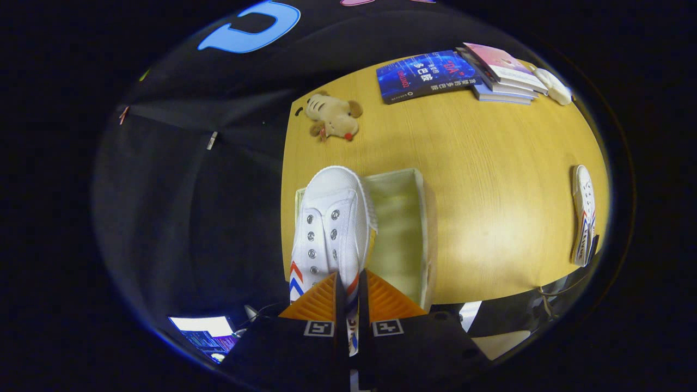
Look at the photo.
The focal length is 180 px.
| closer to viewer the plush toy seen at x=333, y=115 vs the surface at x=415, y=247 | the surface at x=415, y=247 |
| depth to the bench seen at x=489, y=163 | 26.6 cm |
| camera depth of the surface at x=312, y=307 | 8.9 cm |
| the surface at x=255, y=170 or the surface at x=437, y=115 nearer camera | the surface at x=437, y=115 |
| viewer distance to the surface at x=425, y=215 | 17.2 cm |
| farther item, the surface at x=229, y=121 vs the surface at x=414, y=265 | the surface at x=229, y=121 |
| Distance (the bench seen at x=489, y=163, the plush toy seen at x=333, y=115) | 38.2 cm |
